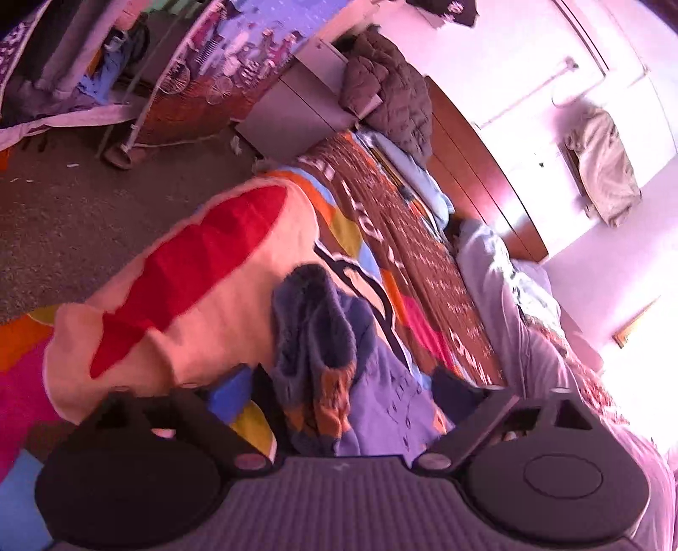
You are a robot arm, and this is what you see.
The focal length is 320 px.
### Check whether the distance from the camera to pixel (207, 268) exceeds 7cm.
Yes.

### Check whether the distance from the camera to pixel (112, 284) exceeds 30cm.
No.

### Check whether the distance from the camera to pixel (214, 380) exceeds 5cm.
Yes.

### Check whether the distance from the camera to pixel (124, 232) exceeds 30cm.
Yes.

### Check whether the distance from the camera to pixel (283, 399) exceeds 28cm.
No.

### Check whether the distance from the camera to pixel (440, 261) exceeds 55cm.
Yes.

